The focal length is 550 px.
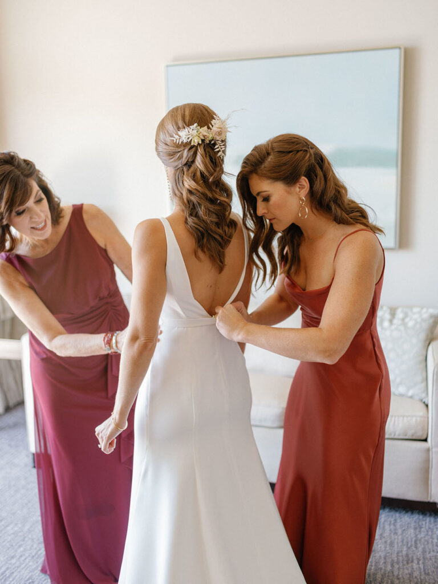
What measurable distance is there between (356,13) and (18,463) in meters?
3.37

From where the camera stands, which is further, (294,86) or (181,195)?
(294,86)

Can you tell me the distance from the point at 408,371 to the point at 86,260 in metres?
1.80

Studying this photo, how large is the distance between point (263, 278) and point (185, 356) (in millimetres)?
359

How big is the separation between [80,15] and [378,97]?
208cm

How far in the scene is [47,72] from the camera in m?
3.87

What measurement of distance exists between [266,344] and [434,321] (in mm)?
1794

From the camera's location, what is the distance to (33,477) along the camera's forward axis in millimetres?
3168

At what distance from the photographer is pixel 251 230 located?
171cm

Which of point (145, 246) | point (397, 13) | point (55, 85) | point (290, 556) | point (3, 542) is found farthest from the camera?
point (55, 85)

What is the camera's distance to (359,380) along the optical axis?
1.73 metres

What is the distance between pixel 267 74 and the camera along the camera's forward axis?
3420 mm

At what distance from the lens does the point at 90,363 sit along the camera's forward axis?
2.11m

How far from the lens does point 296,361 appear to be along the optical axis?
10.5 ft

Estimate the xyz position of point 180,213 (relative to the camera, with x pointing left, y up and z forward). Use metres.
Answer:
(0.11, 0.22, 1.51)

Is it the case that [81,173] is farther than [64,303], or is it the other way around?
[81,173]

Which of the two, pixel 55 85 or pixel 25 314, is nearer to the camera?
pixel 25 314

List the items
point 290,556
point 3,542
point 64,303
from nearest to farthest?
point 290,556
point 64,303
point 3,542

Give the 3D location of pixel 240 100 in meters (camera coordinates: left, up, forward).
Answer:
(-0.14, 1.23, 3.51)

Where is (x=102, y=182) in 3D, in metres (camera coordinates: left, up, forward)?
(0.83, 0.78, 3.90)

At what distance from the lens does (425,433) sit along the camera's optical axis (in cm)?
267

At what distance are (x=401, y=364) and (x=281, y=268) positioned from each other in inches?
54.2

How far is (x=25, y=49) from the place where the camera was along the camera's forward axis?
12.7 feet
